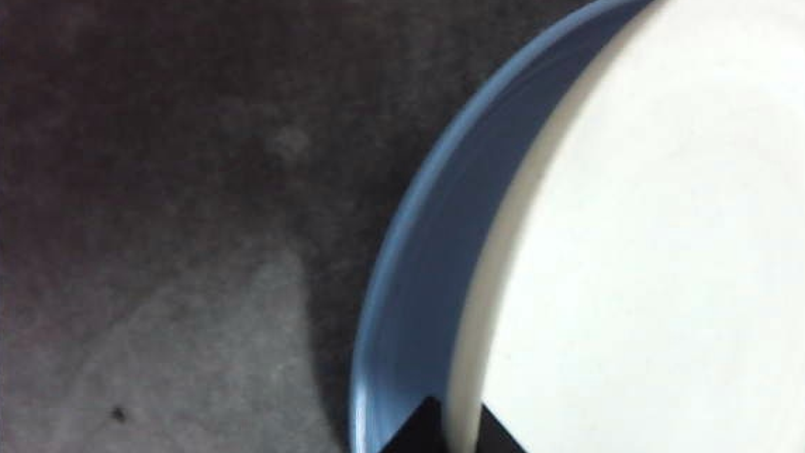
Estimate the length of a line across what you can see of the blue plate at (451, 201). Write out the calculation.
Physical size ≈ 13.0 cm
Edge pixels: (350, 429), (583, 7)
Size in pixels = √((583 − 350)² + (429 − 7)²) = 482 px
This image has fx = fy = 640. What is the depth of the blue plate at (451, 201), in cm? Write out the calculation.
Distance from the camera = focal length × physical size / size in pixels = 640 × 13.0 / 482 = 17.3 cm
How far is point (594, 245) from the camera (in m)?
0.145
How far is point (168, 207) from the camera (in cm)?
13.5
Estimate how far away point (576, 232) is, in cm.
14.0
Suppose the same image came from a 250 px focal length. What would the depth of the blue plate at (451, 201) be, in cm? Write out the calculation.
Distance from the camera = focal length × physical size / size in pixels = 250 × 13.0 / 482 = 6.7 cm
